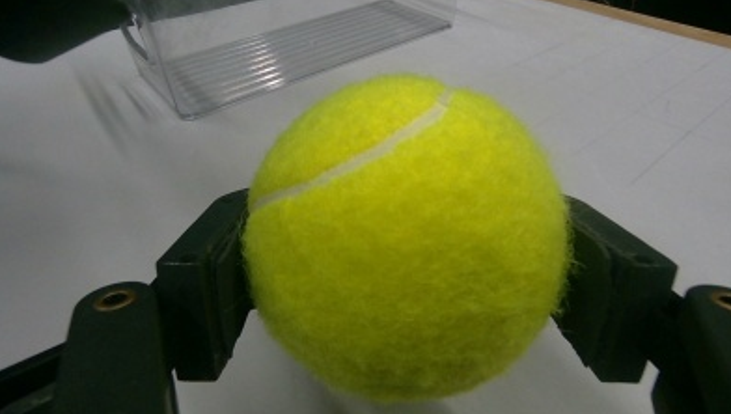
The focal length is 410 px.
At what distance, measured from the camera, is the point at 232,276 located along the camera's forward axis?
0.246 feet

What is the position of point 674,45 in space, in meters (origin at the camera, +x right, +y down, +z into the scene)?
(0.248, -0.130, 0.325)

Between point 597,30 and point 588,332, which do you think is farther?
point 597,30

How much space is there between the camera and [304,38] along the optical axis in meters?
0.291

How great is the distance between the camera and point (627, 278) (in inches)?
2.63

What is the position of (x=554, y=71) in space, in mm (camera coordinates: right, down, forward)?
(136, -98, 292)

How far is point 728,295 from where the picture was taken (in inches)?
2.51

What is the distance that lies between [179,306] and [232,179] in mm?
146

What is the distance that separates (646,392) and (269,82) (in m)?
0.259

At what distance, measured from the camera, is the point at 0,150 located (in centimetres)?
22.2

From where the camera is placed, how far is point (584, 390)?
12.8cm

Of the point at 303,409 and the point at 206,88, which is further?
the point at 206,88

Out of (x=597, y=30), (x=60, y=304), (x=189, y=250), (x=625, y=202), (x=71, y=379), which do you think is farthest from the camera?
(x=597, y=30)

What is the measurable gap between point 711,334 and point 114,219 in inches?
8.14

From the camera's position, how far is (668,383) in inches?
2.46

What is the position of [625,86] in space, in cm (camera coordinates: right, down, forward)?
(17.6, -8.1, 27.4)

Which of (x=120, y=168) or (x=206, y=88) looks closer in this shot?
(x=120, y=168)

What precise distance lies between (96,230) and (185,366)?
0.462 ft

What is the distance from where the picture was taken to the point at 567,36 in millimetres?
340

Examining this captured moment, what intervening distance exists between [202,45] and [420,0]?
0.184 metres

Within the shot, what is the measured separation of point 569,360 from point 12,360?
187 millimetres

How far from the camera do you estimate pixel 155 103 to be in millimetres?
261

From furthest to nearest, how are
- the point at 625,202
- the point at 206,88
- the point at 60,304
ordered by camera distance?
the point at 206,88, the point at 625,202, the point at 60,304
